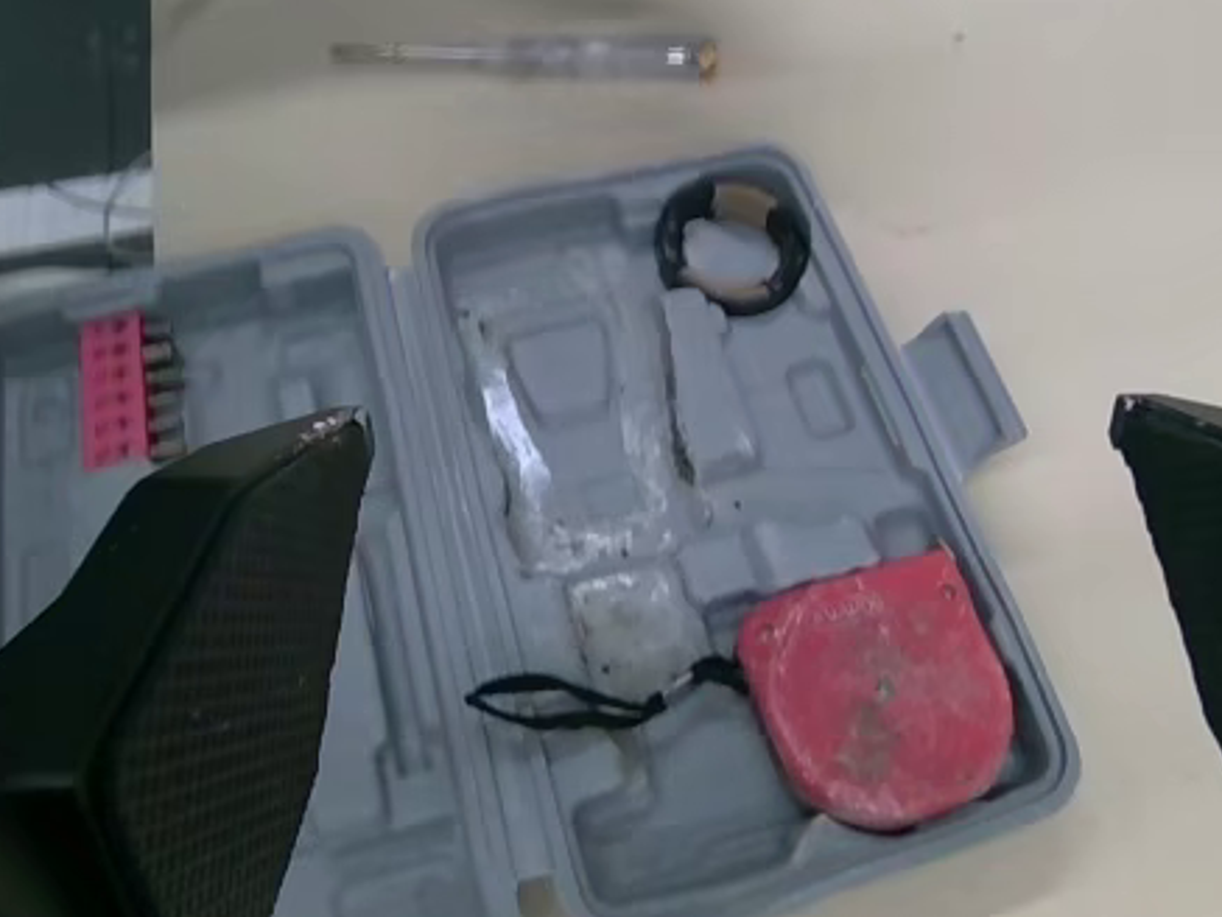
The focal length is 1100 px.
### open gripper how much for the red tape measure, in cm? Answer in JSON.
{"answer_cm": 6.0}

### Do you think the red tape measure or the black tape roll is closer to the camera? Answer in JSON.
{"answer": "red tape measure"}

